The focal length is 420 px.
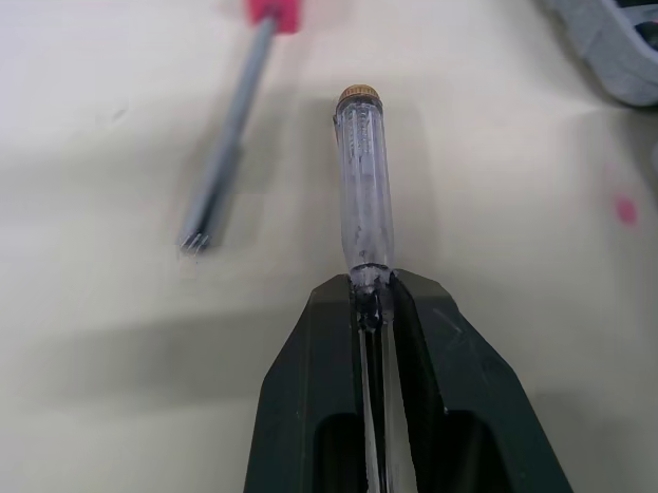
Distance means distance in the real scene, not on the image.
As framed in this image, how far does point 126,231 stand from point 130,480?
0.06m

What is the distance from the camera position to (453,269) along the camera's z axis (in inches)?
4.12

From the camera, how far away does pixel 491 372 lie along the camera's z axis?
6.4cm

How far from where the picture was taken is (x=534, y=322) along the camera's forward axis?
10.1cm

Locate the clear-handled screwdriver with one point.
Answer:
(363, 188)

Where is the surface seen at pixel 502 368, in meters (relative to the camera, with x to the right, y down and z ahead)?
(0.027, 0.019, 0.065)

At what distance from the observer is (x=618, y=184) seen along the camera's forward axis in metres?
0.12

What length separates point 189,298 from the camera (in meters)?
0.10

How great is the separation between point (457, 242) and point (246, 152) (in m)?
0.06

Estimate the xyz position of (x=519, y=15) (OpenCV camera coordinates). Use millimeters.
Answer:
(67, -82, 144)

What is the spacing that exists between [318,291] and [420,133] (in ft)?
0.20

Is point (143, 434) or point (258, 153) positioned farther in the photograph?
point (258, 153)

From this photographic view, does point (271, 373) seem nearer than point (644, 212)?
Yes

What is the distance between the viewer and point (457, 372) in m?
0.06

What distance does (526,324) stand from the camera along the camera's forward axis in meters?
0.10

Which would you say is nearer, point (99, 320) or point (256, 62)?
point (99, 320)

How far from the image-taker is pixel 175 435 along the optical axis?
3.46 inches

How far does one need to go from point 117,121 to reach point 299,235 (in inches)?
2.51

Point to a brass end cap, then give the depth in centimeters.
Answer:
[357, 93], 11.4 centimeters
